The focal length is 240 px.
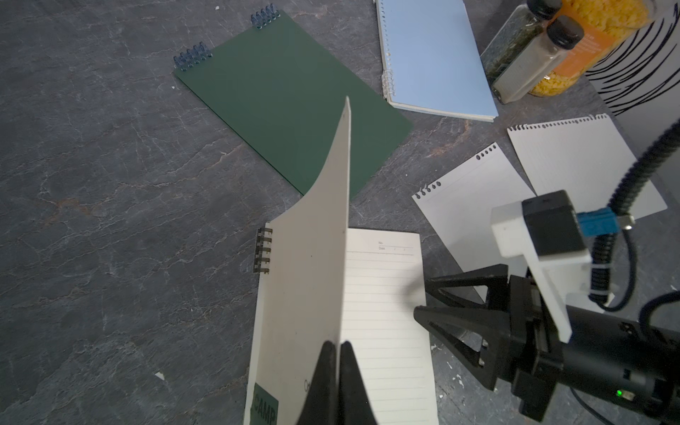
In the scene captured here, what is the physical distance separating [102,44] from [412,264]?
45.1cm

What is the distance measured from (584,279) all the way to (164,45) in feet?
1.603

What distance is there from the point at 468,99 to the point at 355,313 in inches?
13.93

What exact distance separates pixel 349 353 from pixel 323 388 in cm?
1.9

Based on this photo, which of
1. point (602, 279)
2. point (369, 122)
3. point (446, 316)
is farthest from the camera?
point (369, 122)

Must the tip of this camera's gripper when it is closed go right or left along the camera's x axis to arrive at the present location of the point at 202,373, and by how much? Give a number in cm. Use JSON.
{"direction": "left", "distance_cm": 11.9}

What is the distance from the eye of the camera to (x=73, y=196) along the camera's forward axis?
0.232m

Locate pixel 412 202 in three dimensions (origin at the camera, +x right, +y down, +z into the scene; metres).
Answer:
(0.095, -0.015, 0.306)

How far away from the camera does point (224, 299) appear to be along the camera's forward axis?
23.0cm

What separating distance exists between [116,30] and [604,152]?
761mm

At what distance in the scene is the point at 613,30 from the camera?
0.324 m

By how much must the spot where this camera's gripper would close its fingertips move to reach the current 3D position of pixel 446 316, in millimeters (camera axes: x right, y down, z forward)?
(95, 34, 115)

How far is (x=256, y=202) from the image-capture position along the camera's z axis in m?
0.266

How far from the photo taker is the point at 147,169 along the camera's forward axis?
0.254 metres

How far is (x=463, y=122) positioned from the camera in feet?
1.215

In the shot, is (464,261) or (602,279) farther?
(464,261)

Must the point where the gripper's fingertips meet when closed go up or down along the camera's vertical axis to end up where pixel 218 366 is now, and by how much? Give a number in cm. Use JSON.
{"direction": "down", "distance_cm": 7.6}

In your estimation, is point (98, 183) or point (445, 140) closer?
point (98, 183)

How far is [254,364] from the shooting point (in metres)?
0.217

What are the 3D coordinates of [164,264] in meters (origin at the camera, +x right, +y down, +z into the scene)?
(-0.167, 0.045, 0.229)

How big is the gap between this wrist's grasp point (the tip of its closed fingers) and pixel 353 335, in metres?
0.160

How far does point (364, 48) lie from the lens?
1.242 feet

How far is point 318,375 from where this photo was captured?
7.4 cm

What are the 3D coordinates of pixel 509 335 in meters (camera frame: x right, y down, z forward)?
(0.125, 0.082, 0.173)

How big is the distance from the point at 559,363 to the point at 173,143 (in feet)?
1.268

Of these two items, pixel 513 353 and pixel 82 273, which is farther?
pixel 82 273

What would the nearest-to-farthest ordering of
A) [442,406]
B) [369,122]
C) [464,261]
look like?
[442,406]
[464,261]
[369,122]
